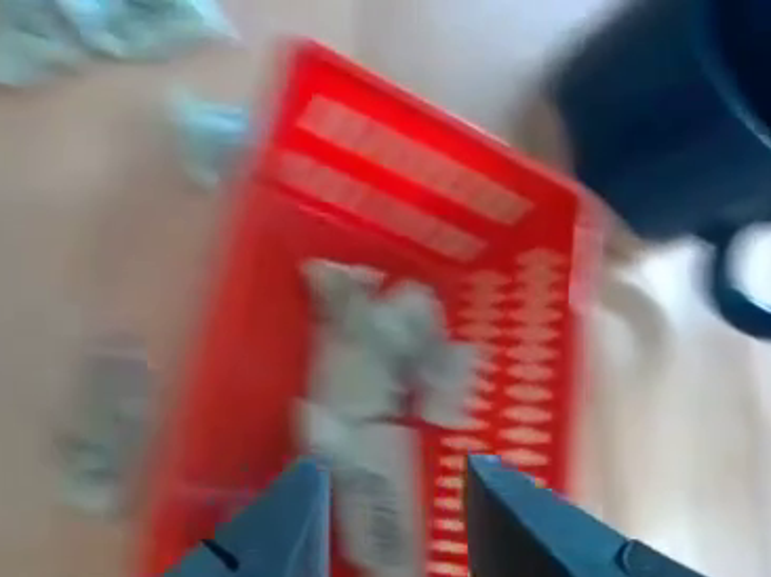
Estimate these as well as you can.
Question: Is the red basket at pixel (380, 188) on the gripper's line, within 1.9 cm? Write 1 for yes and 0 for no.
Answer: 0

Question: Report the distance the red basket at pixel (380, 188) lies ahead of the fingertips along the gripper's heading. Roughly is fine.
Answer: Something like 14 cm.

